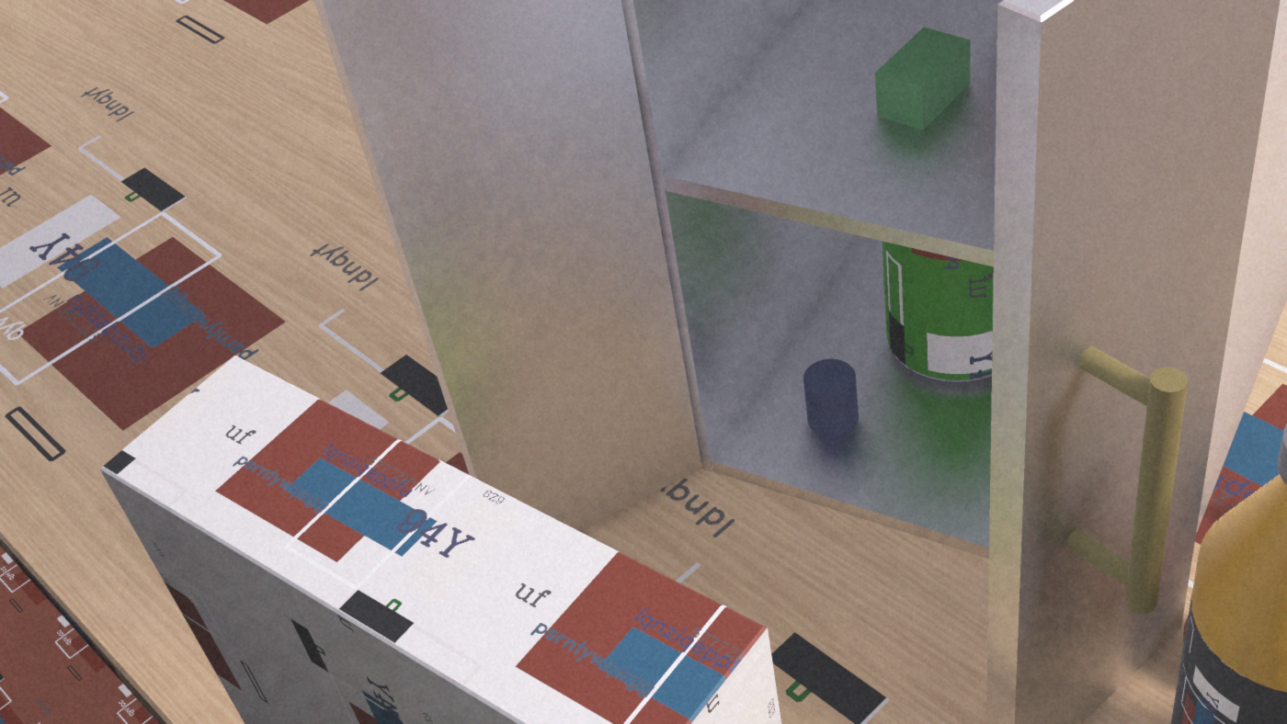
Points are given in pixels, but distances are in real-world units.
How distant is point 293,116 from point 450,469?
0.704 meters

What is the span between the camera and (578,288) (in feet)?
2.254

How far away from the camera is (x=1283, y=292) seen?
80.4 cm

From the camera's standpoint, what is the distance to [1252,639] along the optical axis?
513mm

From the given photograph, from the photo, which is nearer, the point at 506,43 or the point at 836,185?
the point at 506,43

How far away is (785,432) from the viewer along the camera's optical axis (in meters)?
0.801

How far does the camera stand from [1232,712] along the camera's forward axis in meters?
0.544

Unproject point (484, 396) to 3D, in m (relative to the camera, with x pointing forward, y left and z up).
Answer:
(0.697, 0.070, -0.015)

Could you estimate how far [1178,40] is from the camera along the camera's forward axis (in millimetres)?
445

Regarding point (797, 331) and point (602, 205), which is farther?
point (797, 331)

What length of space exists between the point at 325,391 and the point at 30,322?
21.9cm

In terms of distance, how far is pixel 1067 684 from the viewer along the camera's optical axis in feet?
2.070

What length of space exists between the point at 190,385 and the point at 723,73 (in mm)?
389

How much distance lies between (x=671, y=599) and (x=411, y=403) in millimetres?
488

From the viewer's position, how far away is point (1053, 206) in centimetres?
44.3

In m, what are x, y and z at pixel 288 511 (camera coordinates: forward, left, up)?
(0.442, 0.100, -0.042)

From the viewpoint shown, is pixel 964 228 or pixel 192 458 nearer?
pixel 192 458

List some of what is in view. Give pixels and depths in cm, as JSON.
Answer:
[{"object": "cylinder", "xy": [831, 397], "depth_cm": 77.5}]
